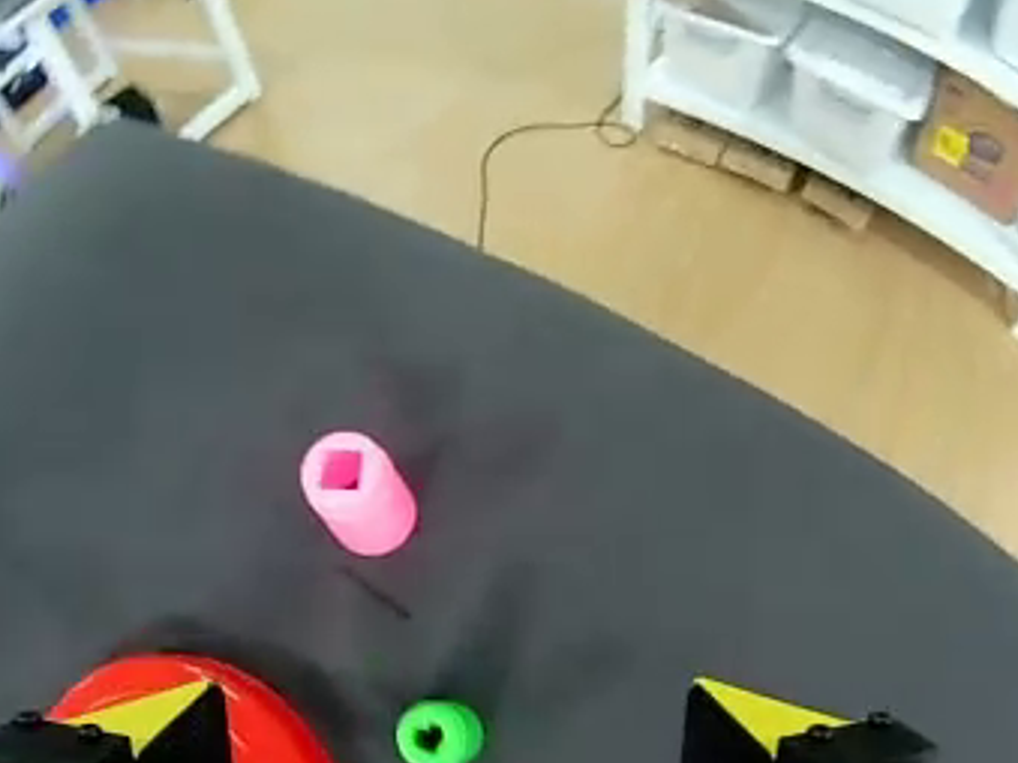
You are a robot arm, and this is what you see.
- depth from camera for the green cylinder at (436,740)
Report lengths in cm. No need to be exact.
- 21 centimetres
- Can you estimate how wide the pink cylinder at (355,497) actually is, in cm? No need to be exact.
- 4 centimetres
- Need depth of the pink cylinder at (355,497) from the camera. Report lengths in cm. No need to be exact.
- 24 centimetres
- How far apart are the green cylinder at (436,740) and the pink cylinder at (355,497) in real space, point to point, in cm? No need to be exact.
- 10 centimetres
